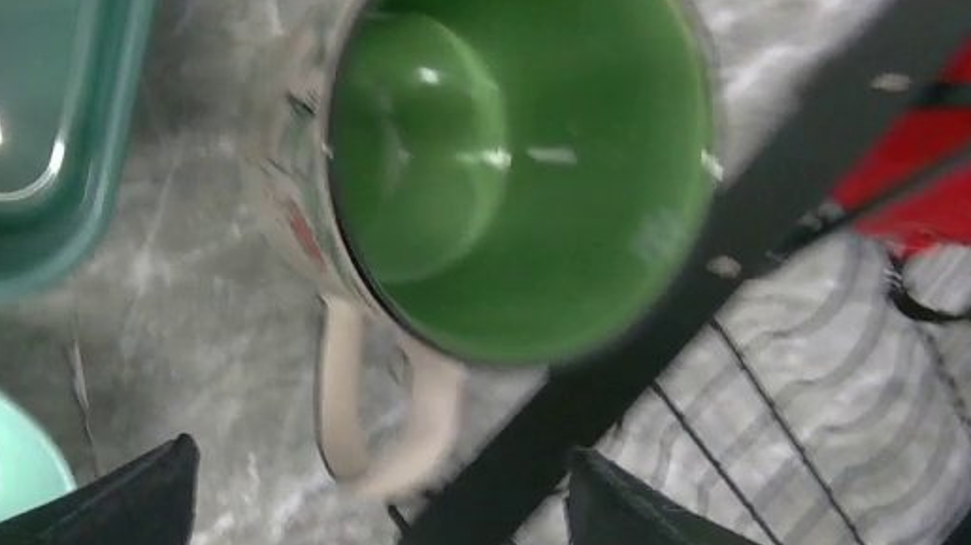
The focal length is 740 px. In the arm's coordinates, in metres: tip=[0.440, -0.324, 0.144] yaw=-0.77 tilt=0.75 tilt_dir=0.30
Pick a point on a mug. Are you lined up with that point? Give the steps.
Mug: at (479, 142)
Going straight down, the gripper lands at: (247, 346)
Offset right in the picture ≈ 0.078 m
Offset up in the picture ≈ 0.070 m
Picture right, in the arm's axes = (cos(yaw), sin(yaw)) = (cos(-0.77), sin(-0.77)) = (0.718, -0.696)
Picture up, in the arm's axes = (-sin(yaw), cos(yaw)) = (0.696, 0.718)
Move = offset right * picture right + offset up * picture up = 0.078 * (0.718, -0.696) + 0.070 * (0.696, 0.718) = (0.105, -0.004) m
Target = tip + move = (0.440, -0.324) + (0.105, -0.004) = (0.545, -0.328) m
Distance to move = sqrt(0.105^2 + (-0.004)^2) = 0.105 m
Lined up (within 0.02 m)? 0.105 >= 0.02, so no
